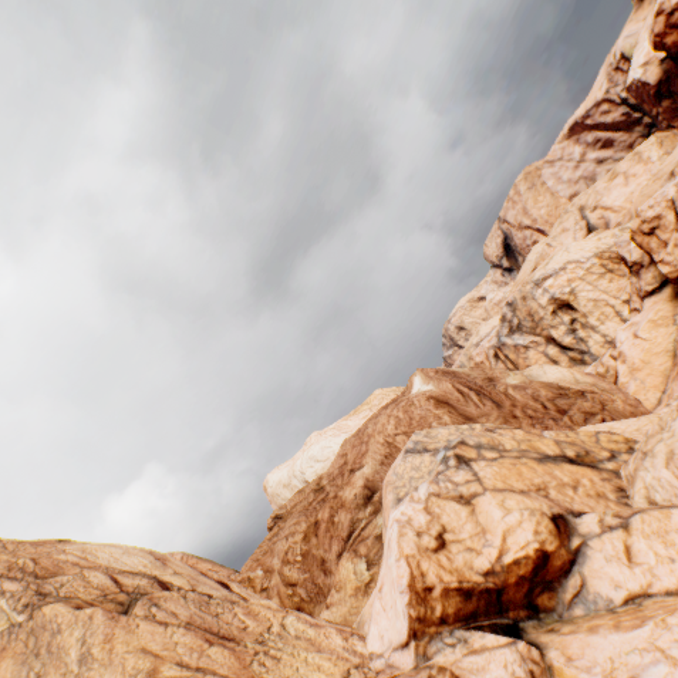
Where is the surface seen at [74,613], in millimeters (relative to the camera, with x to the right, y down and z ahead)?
(-6874, 7137, 11420)

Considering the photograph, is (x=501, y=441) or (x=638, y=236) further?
(x=638, y=236)

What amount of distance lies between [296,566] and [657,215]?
30631 mm

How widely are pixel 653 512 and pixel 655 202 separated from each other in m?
26.7

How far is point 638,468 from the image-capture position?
44.0 feet

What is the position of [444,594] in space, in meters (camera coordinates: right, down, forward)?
(2.56, 6.30, 11.12)

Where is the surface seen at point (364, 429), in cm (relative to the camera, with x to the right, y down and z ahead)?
(132, 487, 2411)

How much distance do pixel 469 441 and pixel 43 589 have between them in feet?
46.6

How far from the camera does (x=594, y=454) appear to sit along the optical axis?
15534 millimetres

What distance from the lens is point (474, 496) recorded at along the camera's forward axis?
13.3m

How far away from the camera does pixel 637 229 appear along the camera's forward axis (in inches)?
1258

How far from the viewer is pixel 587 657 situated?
908cm

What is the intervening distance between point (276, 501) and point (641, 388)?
94.6 feet

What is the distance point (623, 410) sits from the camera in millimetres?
25804

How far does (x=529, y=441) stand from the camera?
15.8 metres

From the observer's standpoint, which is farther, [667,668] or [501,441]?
[501,441]

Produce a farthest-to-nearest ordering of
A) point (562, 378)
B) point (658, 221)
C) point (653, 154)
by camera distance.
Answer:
point (653, 154), point (658, 221), point (562, 378)

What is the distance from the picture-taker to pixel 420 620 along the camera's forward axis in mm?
11150

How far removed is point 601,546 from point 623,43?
291 ft

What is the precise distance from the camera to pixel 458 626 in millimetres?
10985

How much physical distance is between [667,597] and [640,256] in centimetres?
3150

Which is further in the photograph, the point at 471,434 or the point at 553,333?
the point at 553,333

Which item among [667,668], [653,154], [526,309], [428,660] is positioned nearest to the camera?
[667,668]
